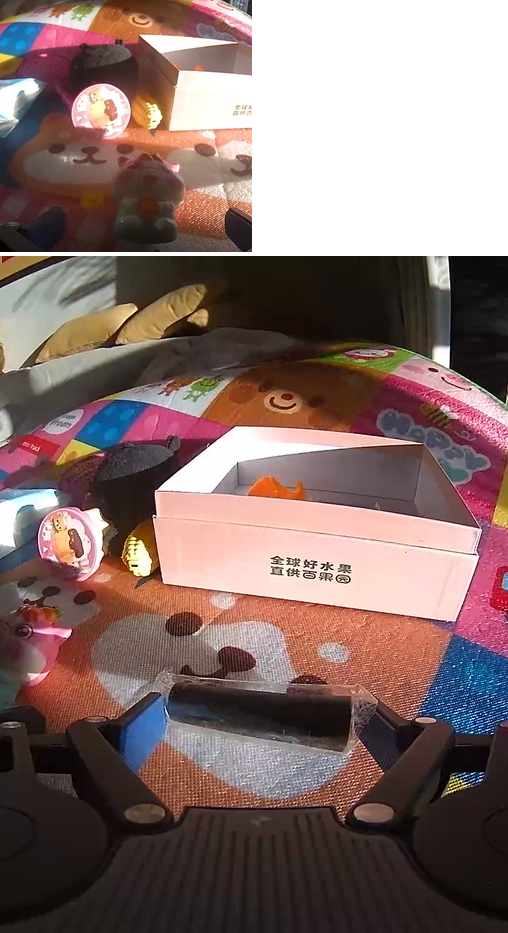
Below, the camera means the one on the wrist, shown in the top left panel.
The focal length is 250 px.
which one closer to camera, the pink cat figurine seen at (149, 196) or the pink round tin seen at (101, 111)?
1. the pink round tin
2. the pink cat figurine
2. the pink cat figurine

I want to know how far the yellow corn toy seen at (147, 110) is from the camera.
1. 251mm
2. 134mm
1. 251mm

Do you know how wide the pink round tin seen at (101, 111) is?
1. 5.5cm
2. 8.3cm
1. 5.5cm

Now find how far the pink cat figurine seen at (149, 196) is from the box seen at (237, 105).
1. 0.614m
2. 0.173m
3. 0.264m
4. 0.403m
2. 0.173m

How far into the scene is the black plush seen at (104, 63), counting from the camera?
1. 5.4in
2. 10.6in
2. 10.6in

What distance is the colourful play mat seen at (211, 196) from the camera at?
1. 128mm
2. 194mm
2. 194mm

